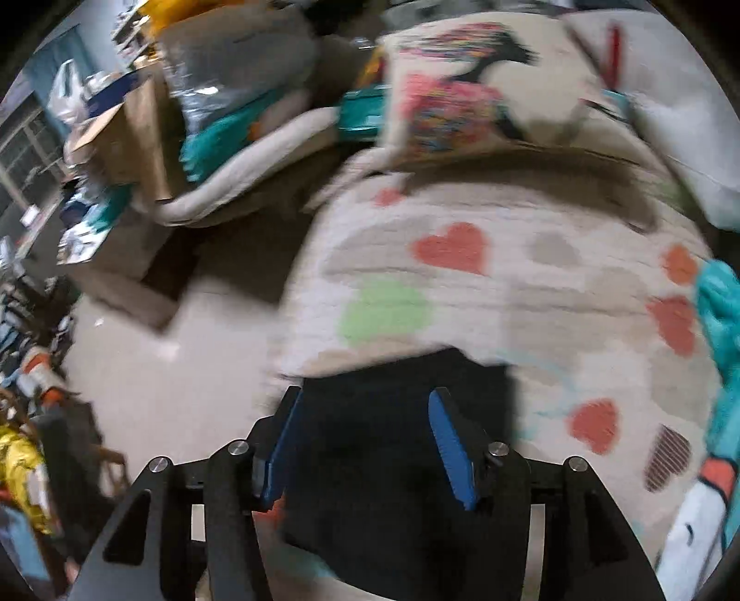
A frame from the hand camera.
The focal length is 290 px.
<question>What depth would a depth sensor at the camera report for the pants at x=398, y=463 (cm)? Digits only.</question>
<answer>18.9</answer>
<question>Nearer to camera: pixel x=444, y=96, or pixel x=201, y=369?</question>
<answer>pixel x=444, y=96</answer>
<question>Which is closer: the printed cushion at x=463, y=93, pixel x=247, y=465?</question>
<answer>pixel x=247, y=465</answer>
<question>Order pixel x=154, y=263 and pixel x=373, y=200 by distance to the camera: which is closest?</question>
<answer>pixel x=373, y=200</answer>
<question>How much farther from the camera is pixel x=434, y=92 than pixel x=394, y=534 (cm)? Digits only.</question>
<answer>10.2</answer>
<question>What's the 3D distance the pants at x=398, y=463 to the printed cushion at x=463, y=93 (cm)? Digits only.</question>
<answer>39.5</answer>
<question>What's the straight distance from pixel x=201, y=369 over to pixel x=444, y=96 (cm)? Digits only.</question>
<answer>92.5</answer>
